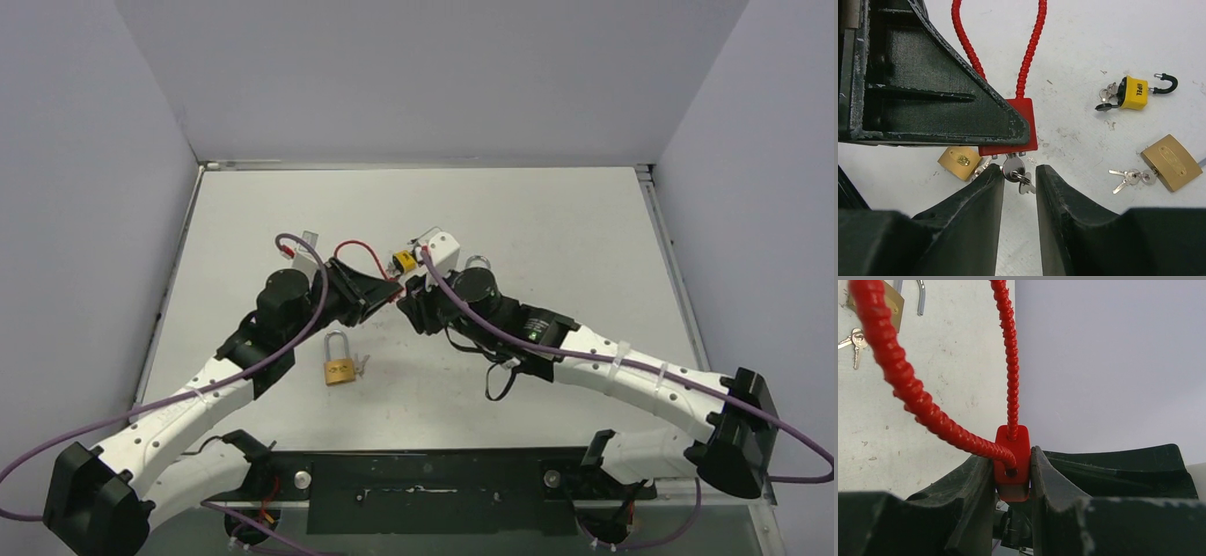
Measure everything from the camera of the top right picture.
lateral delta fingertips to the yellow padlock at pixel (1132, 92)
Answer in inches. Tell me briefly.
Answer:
Close to 6.5in to the right.
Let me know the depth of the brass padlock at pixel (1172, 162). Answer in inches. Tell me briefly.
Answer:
13.4in from the camera.
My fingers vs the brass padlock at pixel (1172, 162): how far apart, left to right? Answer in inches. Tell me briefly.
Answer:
Roughly 8.2in to the right.
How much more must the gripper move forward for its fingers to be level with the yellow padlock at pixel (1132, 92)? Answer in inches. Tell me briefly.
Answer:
Estimated 8.2in.
